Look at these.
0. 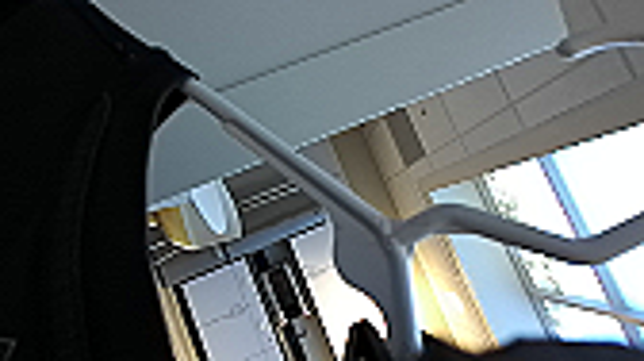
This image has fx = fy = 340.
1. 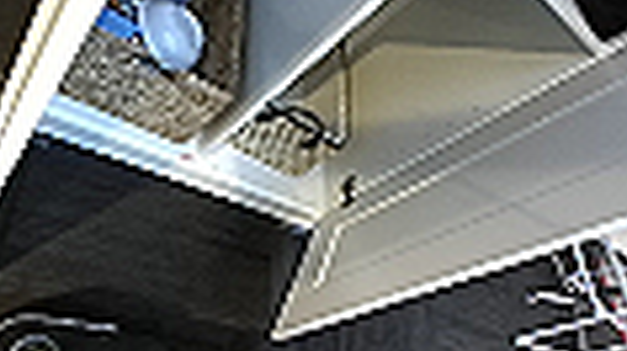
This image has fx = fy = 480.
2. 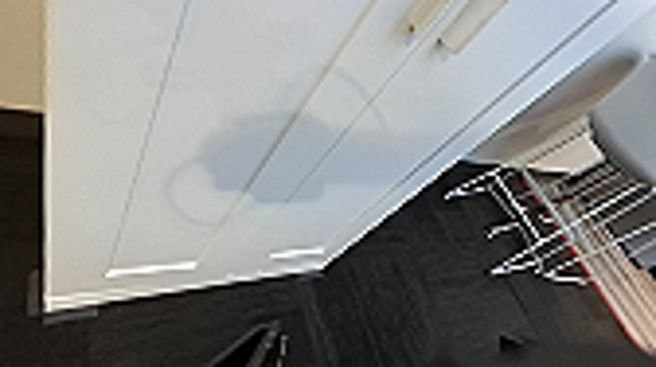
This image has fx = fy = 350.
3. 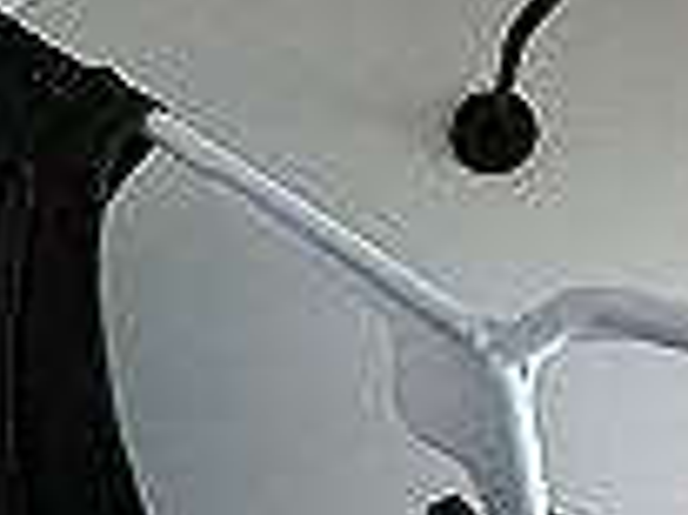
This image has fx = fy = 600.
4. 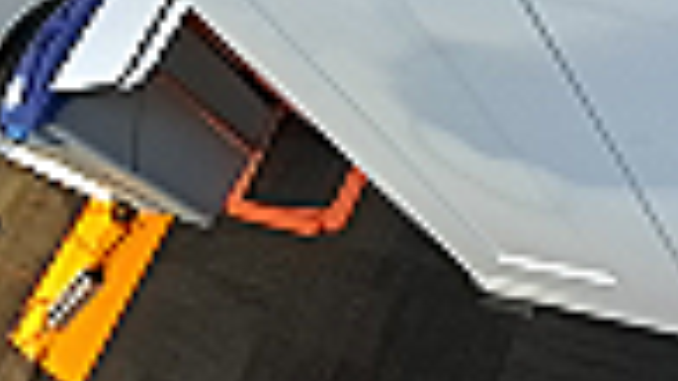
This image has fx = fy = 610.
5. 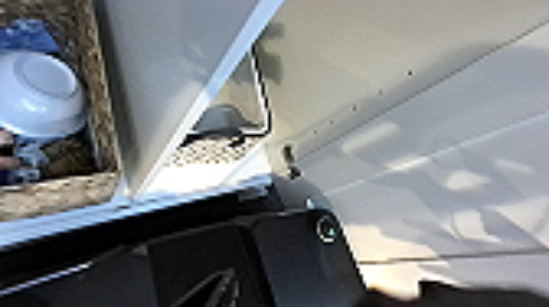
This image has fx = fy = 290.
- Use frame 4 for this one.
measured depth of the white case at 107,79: 3.9 ft.
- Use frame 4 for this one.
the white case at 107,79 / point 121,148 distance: 1.0 ft.
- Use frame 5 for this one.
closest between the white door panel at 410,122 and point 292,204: The white door panel at 410,122.
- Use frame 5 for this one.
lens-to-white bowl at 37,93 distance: 1.7 ft.
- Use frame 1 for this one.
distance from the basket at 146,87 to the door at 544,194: 2.3 ft.
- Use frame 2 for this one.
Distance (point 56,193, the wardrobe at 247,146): 0.9 ft.
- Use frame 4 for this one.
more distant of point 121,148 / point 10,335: Point 10,335.
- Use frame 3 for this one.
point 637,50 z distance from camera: 0.9 ft.
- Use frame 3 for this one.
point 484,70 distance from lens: 1.0 ft.
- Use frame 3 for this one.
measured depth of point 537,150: 0.9 ft.
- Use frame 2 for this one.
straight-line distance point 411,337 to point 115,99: 4.2 ft.
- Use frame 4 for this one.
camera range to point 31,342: 6.8 ft.
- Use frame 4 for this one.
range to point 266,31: 2.2 ft.
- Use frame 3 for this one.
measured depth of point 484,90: 0.9 ft.
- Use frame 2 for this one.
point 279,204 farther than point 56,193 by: 0.8 ft.
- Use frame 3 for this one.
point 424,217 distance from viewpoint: 0.9 ft.
